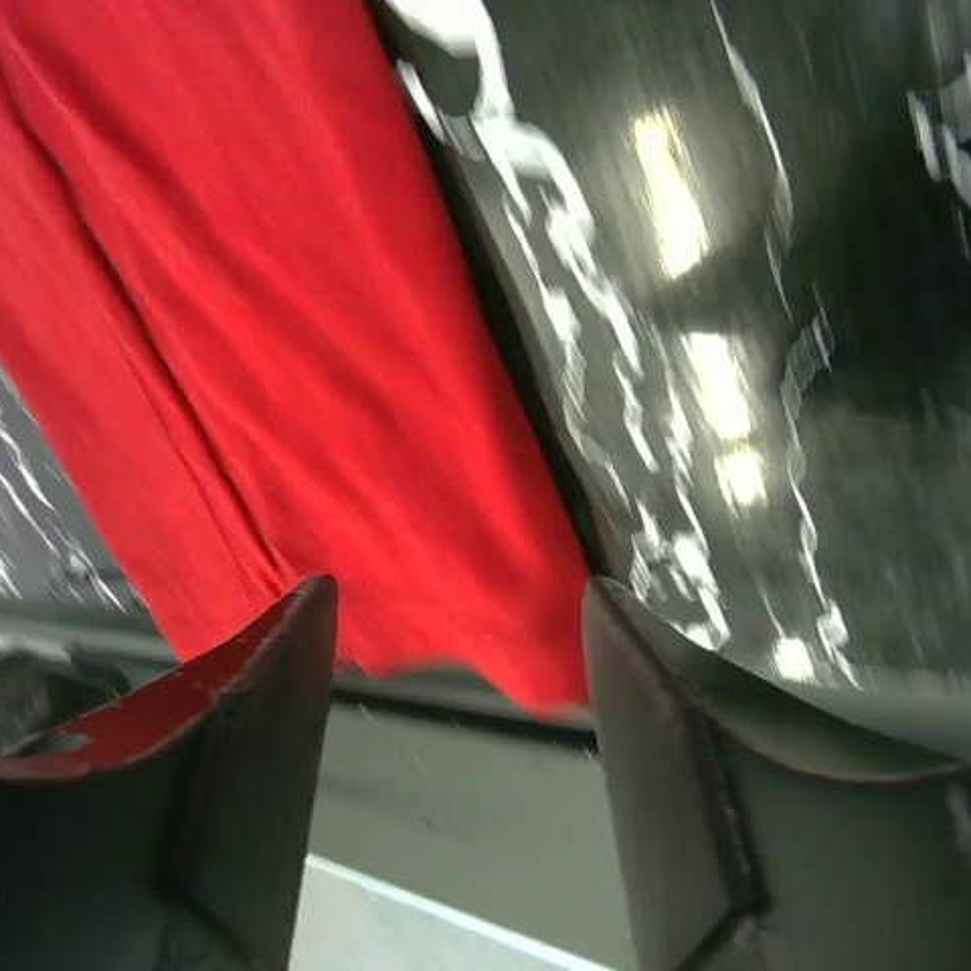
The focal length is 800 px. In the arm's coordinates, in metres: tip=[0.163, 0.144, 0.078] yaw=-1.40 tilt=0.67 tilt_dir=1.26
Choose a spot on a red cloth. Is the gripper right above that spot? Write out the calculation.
Red cloth: at (172, 201)
Going straight down, the gripper lands at: (617, 449)
Gap right in the image ~ -0.141 m
Gap up in the image ~ 0.045 m
Image right, in the arm's axes = (cos(yaw), sin(yaw)) = (cos(-1.40), sin(-1.40)) = (0.170, -0.985)
Image up, in the arm's axes = (-sin(yaw), cos(yaw)) = (0.985, 0.170)
Move = gap right * image right + gap up * image up = -0.141 * (0.170, -0.985) + 0.045 * (0.985, 0.170) = (0.020, 0.147) m
Goal = tip + move = (0.163, 0.144) + (0.020, 0.147) = (0.183, 0.291) m
Length of the move = sqrt(0.020**2 + 0.147**2) = 0.148 m
Lined up (within 0.02 m)? 0.148 >= 0.02, so no
